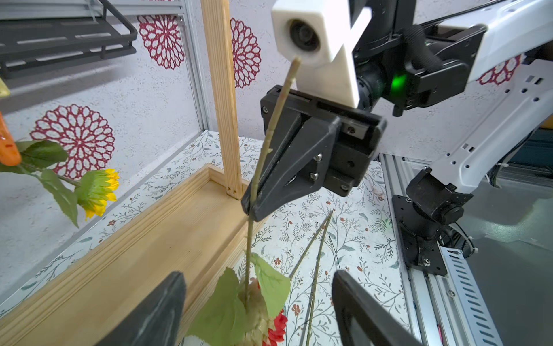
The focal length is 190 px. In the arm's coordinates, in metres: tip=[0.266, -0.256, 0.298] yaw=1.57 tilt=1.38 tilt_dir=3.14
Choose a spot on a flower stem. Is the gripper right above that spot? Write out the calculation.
Flower stem: at (315, 274)
Spot straight below the gripper: below the picture
Error right in the picture ≈ 0.098 m
Error up in the picture ≈ 0.140 m
Picture right, in the arm's axes = (cos(yaw), sin(yaw)) = (cos(1.57), sin(1.57)) = (0.001, 1.000)
Picture up, in the arm's axes = (-sin(yaw), cos(yaw)) = (-1.000, 0.001)
Move = error right * picture right + error up * picture up = 0.098 * (0.001, 1.000) + 0.140 * (-1.000, 0.001) = (-0.140, 0.098) m
New position = tip + move = (0.266, -0.256) + (-0.140, 0.098) = (0.126, -0.158) m
Distance to move = sqrt((-0.140)^2 + 0.098^2) = 0.171 m
Lined up (within 0.02 m)? 0.171 >= 0.02, so no
